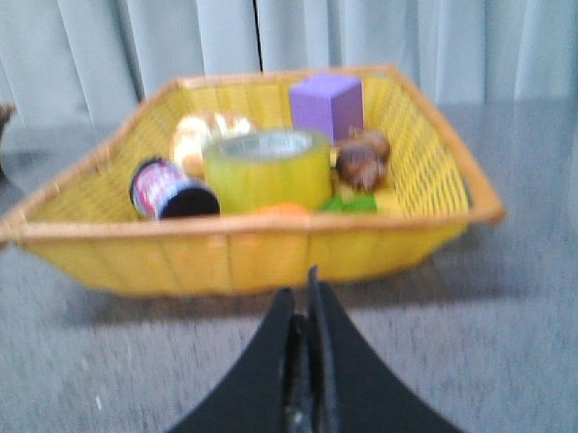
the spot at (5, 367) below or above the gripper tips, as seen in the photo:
below
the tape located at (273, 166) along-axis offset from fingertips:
260 millimetres
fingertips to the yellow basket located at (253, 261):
171 millimetres
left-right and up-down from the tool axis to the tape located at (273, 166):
22 millimetres left; 44 millimetres down
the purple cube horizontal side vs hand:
right
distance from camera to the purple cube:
515 millimetres
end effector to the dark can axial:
234 millimetres
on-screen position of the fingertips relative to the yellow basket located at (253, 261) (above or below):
below
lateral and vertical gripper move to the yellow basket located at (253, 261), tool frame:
29 millimetres left; 68 millimetres down
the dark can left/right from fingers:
100 millimetres left
